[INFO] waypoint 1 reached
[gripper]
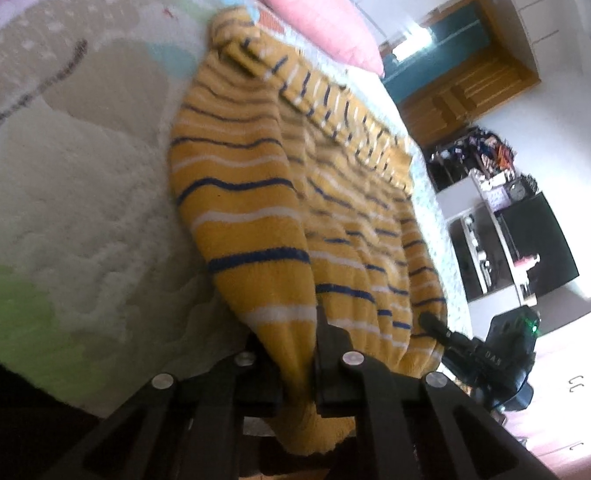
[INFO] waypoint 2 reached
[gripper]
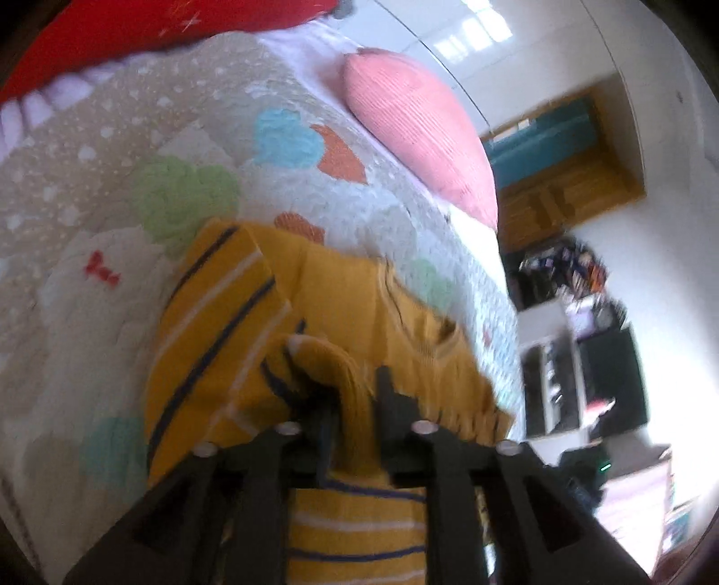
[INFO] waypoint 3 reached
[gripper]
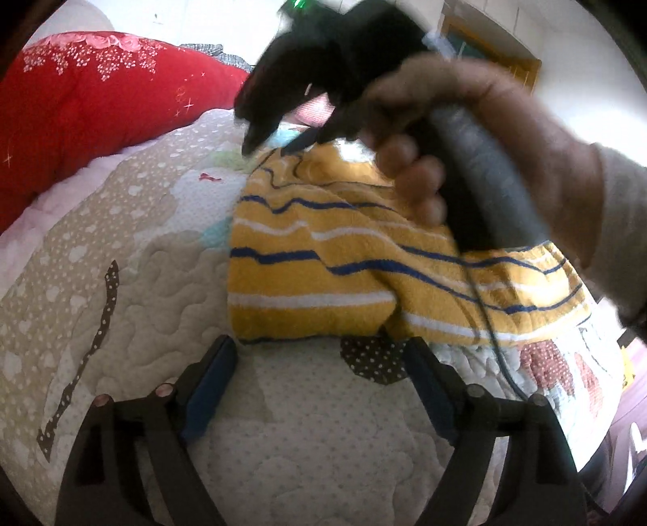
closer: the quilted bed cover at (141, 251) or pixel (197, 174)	the quilted bed cover at (141, 251)
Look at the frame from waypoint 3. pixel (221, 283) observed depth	13.4 cm
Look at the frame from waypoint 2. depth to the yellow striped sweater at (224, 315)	13.2 cm
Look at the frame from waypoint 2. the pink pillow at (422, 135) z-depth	37.6 cm
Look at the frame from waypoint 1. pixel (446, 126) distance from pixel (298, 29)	254.0 cm
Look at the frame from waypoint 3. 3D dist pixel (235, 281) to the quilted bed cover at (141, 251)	9.1 cm
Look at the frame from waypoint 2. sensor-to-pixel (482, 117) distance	155.3 cm
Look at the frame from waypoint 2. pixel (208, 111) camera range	18.3 cm
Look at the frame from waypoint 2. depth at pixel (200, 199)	16.5 cm
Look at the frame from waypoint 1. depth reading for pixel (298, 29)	52.9 cm
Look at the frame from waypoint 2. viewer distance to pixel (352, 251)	27.1 cm
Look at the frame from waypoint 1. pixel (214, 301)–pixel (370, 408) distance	10.2 cm
